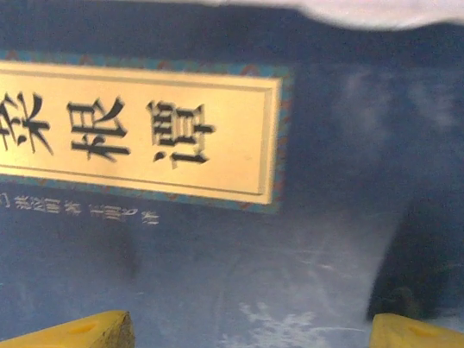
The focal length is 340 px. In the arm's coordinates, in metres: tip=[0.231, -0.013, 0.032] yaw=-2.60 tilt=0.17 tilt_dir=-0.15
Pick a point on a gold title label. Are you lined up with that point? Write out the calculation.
Gold title label: pixel (128, 129)
Spot straight below the gripper: (254, 313)
Error right in the image ≈ -0.030 m
Error up in the image ≈ 0.053 m
Image right, in the arm's axes = (cos(yaw), sin(yaw)) = (cos(-2.60), sin(-2.60)) = (-0.857, -0.516)
Image up, in the arm's axes = (-sin(yaw), cos(yaw)) = (0.516, -0.857)
Move = error right × image right + error up × image up = -0.030 × (-0.857, -0.516) + 0.053 × (0.516, -0.857) = (0.053, -0.030) m
Target = tip + move = (0.231, -0.013) + (0.053, -0.030) = (0.284, -0.043) m
Distance to move = √(0.053² + (-0.030)²) = 0.061 m
Lined up (within 0.02 m)? 0.061 ≥ 0.02, so no
